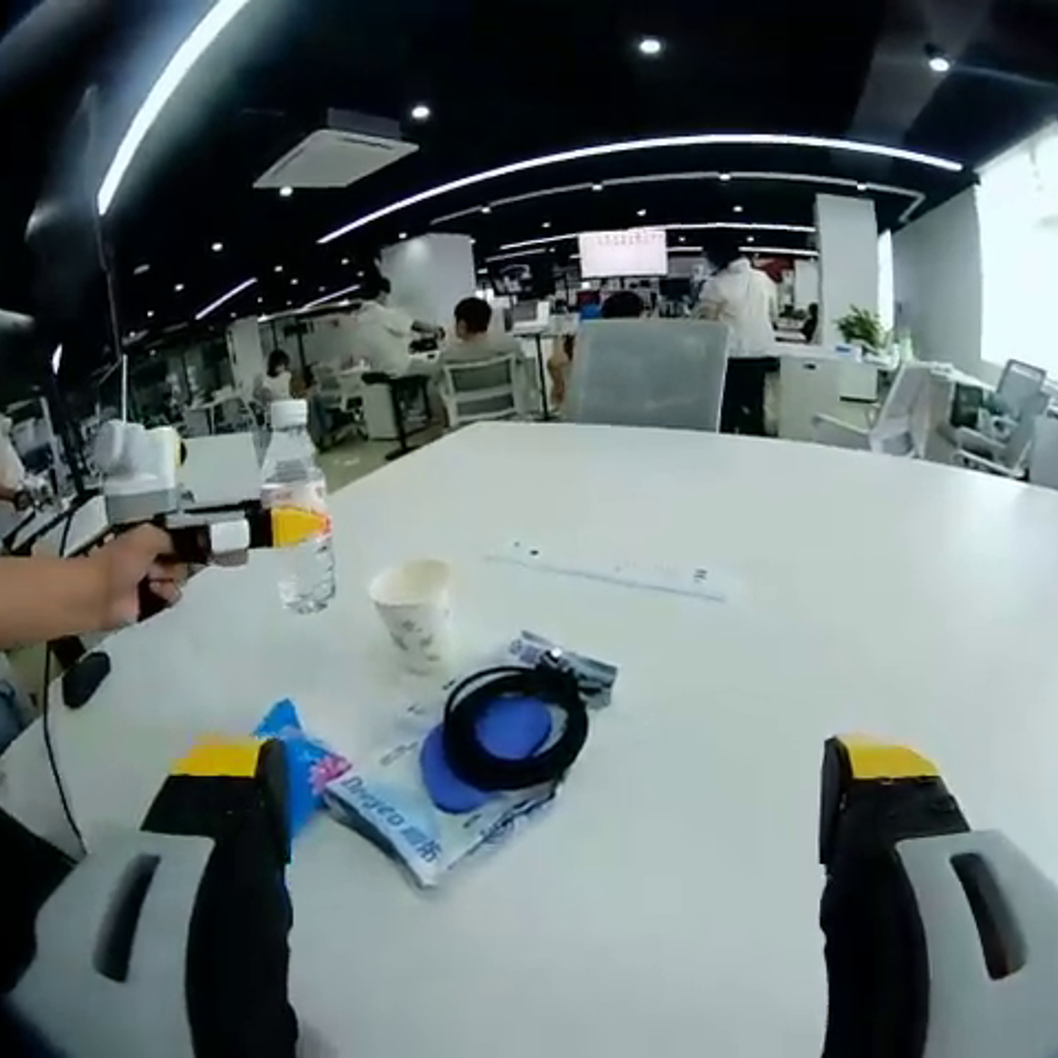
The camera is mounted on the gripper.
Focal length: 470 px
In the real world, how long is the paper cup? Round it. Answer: Estimated 0.10 m.
